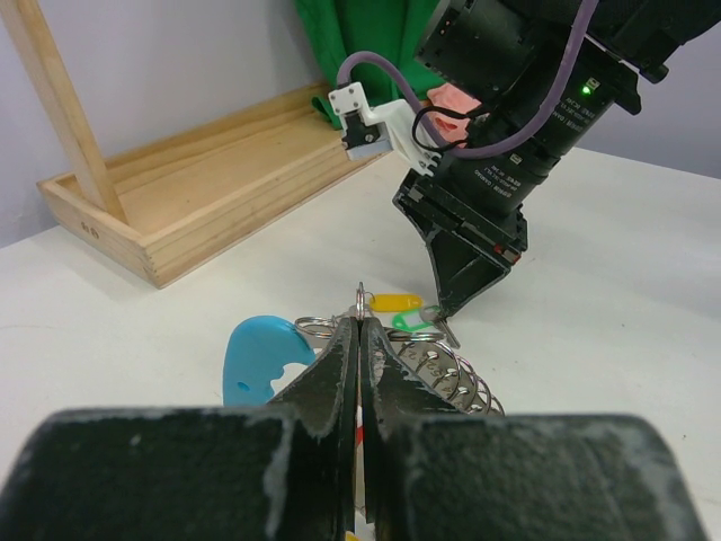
Is the surface at (x=71, y=104) less than 700 millimeters from the camera?
[A] No
[B] Yes
[B] Yes
camera to the surface at (x=445, y=277) distance pls
[A] 733 millimeters
[B] 1540 millimeters
[C] 3235 millimeters
[D] 349 millimeters
[D] 349 millimeters
Say which is nearer to the lens: the surface at (x=552, y=285) or the surface at (x=104, y=103).
[A] the surface at (x=104, y=103)
[B] the surface at (x=552, y=285)
[B] the surface at (x=552, y=285)
Which is the far one, the surface at (x=633, y=268) or the surface at (x=484, y=117)?
[A] the surface at (x=484, y=117)
[B] the surface at (x=633, y=268)
[B] the surface at (x=633, y=268)
Tell me the distance between the surface at (x=104, y=103) and the surface at (x=484, y=117).
[A] 944 millimeters
[B] 512 millimeters
[B] 512 millimeters
What's the 3D distance the surface at (x=281, y=145) to the surface at (x=552, y=285)?
[A] 474 millimeters
[B] 985 millimeters
[C] 2045 millimeters
[D] 229 millimeters
[A] 474 millimeters
Would the surface at (x=281, y=145) be more than 1000 millimeters from the camera in this shot?
[A] No
[B] Yes
[A] No
